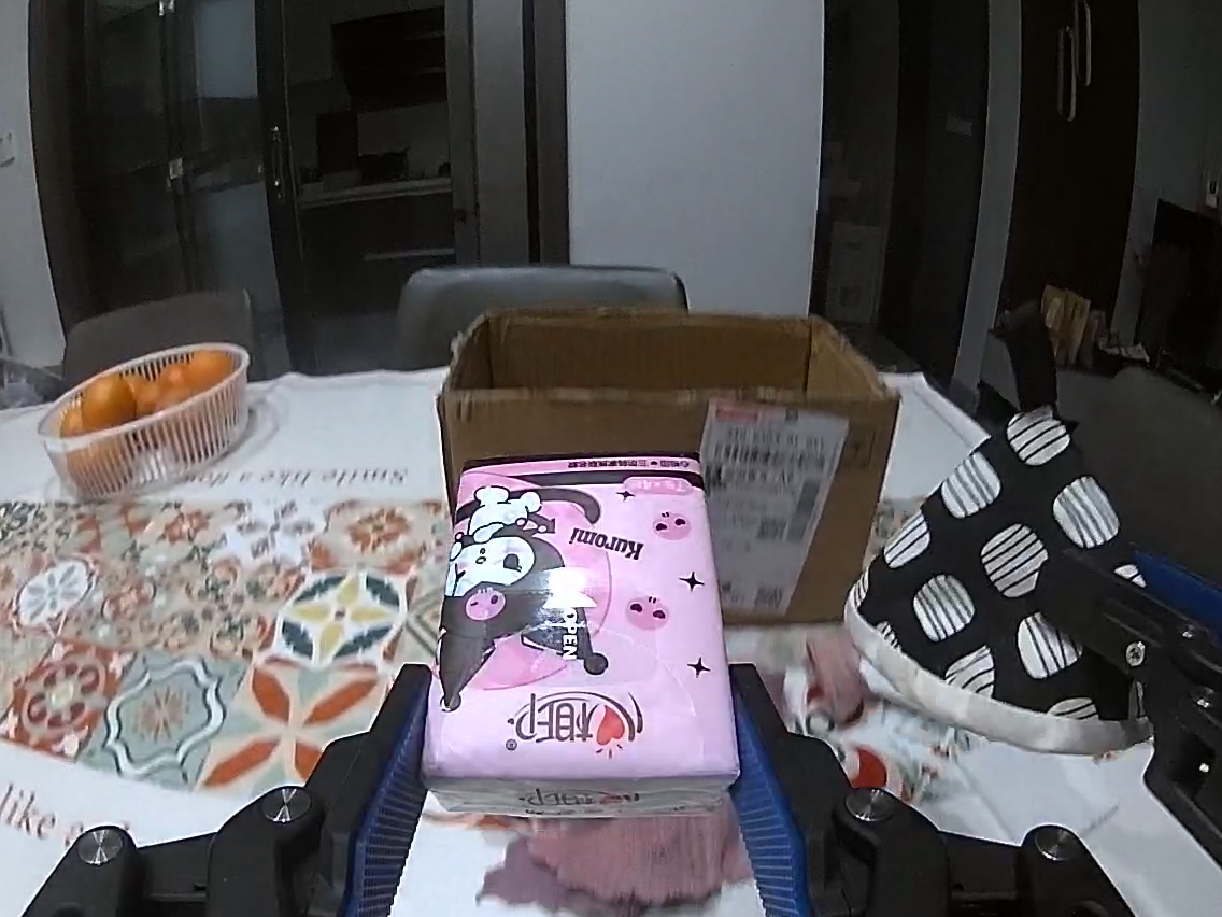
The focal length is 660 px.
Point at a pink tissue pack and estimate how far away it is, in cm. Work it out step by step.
Pixel: (581, 665)
Opposite edges: (440, 641), (722, 632)
Apparent size = sqrt((722 - 440)^2 + (641 - 632)^2) = 282 px
Actual size ≈ 4.7 cm
Distance from the camera = focal length * actual size / apparent size = 660 * 4.7 / 282 = 11.0 cm
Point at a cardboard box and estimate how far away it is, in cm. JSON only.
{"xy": [551, 369], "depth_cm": 45.0}
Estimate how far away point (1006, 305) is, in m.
2.166
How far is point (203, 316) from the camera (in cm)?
79.6
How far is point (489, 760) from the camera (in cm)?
9.3
